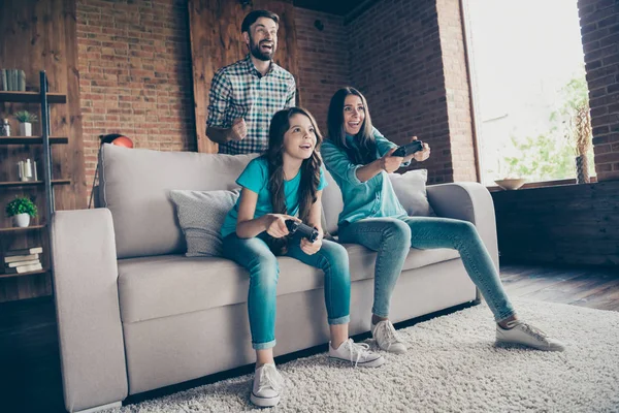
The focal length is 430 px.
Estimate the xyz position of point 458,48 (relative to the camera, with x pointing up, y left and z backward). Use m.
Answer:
(1.64, -1.55, -4.42)

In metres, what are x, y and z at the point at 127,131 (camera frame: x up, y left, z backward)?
(0.78, 1.90, -4.44)

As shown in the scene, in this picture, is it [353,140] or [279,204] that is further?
[353,140]

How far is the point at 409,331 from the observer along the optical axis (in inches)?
72.7

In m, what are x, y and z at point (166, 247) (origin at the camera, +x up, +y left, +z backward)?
(-0.17, 0.61, -1.81)

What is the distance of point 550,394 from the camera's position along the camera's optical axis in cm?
120

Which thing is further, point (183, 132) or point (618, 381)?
point (183, 132)

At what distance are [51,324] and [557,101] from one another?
4.35 meters

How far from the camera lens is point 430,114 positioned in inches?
175

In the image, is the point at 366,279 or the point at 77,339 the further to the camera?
the point at 366,279

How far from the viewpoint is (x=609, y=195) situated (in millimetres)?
2902

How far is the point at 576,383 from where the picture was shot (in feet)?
4.11

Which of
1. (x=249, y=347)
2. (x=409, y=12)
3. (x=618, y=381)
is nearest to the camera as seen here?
(x=618, y=381)

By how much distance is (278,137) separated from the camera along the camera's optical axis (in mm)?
1643

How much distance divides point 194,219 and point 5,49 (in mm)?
3414

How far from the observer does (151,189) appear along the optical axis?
1.83m

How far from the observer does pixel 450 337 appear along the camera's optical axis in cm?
173

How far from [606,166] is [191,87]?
3943mm

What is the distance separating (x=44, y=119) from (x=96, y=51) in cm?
107

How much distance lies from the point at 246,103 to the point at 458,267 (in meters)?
1.45

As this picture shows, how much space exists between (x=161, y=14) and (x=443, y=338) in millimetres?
4475

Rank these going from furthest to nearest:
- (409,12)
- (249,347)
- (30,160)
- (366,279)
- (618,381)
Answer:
(409,12) → (30,160) → (366,279) → (249,347) → (618,381)

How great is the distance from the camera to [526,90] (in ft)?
13.4
